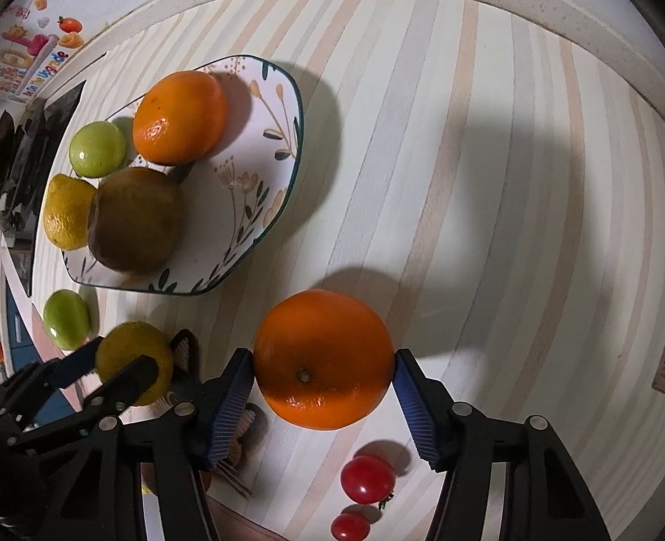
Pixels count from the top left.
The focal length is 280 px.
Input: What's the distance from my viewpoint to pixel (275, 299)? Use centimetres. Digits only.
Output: 15.0
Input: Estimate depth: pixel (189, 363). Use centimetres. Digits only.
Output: 16.4
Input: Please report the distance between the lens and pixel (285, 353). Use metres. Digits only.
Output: 0.099
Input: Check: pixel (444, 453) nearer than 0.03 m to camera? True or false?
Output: False.
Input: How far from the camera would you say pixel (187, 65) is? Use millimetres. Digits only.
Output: 177
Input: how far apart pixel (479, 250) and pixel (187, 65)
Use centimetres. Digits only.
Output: 27.5
